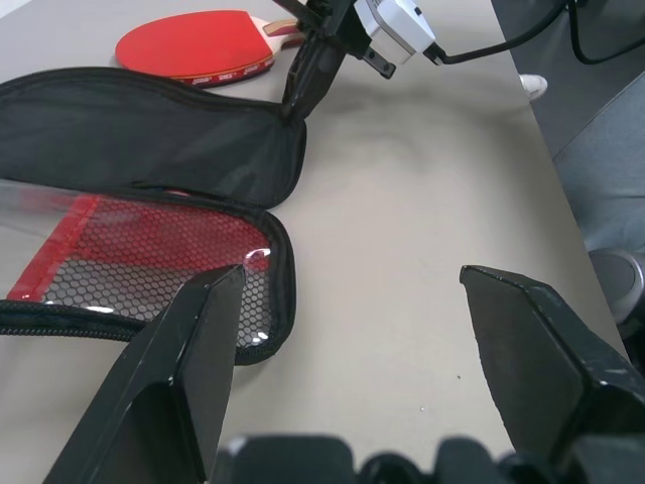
From this vantage point, how far off is pixel (406,158)? Use mm. Roughly is fine. Say it as you would aloud. Three hundred twenty millimetres.
From this vantage point, how far off is pixel (509,193)? Use mm. Roughly is fine. Say it as you would aloud. Two hundred ninety-five millimetres.
From this vantage point, how far off is pixel (502,285)? Use mm. Roughly is fine. Say it as you would aloud. Eighty-three millimetres.
From this vantage point, how far off is pixel (289,186)? Use mm. Roughly is fine. Say it as you would aloud. Two hundred ninety-three millimetres.
From this vantage point, how far off is pixel (138,95)? Use mm. Roughly is fine. Say it as you would aloud. Three hundred sixty-three millimetres.
From this vantage point, how far off is pixel (316,19)? Use mm. Roughly is fine. Say it as you would aloud. Two hundred seventy-three millimetres.
Give me the range from the camera to pixel (474,312). Use mm. Roughly is fine. Say it as you would aloud. Ninety-nine millimetres.
Tell me the distance between pixel (474,312) and pixel (316,19). Use mm. Roughly is fine. Say it as you would aloud. Two hundred forty-nine millimetres.
